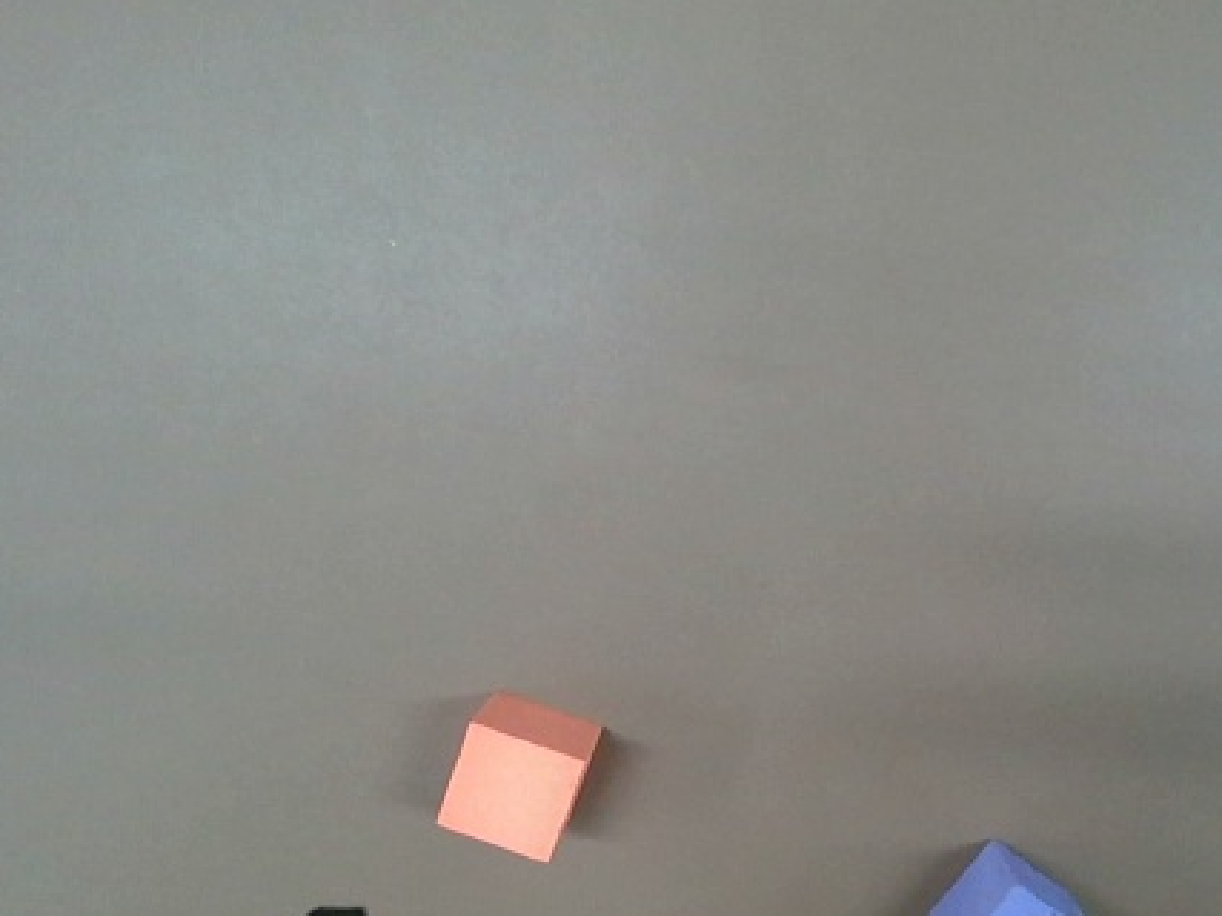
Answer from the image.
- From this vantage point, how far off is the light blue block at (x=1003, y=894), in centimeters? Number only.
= 58.3
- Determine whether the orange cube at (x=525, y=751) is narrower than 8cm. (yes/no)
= Yes
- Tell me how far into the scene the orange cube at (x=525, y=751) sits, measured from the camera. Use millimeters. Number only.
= 565
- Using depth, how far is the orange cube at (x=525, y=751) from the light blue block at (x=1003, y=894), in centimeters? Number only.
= 26.0
